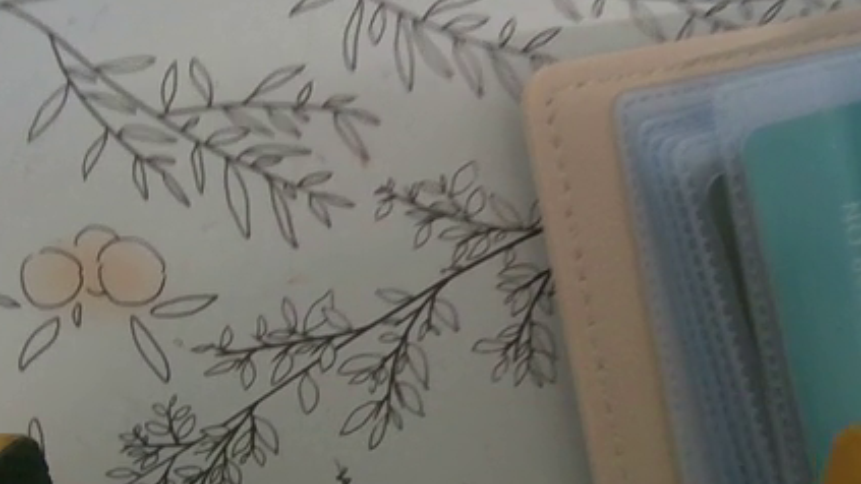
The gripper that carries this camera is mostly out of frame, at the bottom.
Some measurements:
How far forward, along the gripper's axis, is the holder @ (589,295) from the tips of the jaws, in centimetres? around 2.4 centimetres
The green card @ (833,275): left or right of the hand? right
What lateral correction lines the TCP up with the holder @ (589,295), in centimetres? right 2.2 centimetres
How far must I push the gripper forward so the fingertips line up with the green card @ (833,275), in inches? around 0.7 inches
